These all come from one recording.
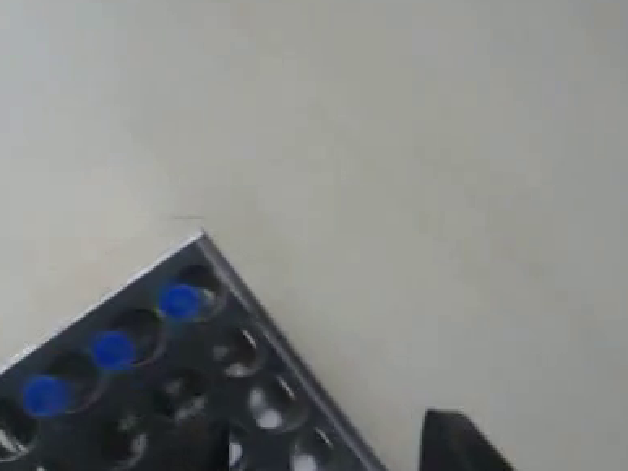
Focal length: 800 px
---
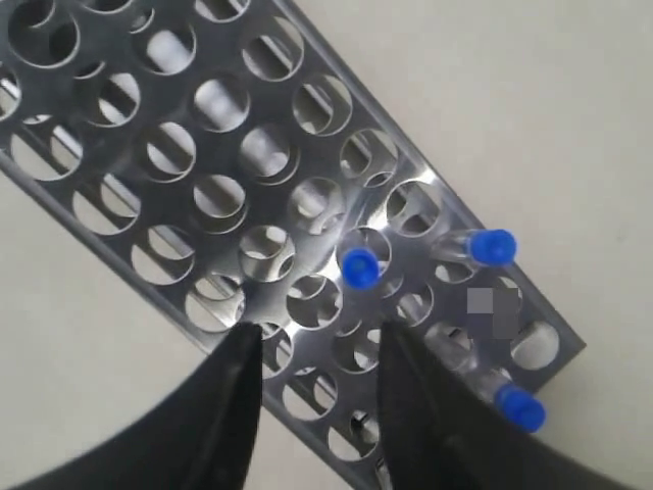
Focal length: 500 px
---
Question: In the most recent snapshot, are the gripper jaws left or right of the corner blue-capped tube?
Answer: left

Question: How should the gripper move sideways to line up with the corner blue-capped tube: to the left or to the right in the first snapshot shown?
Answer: left

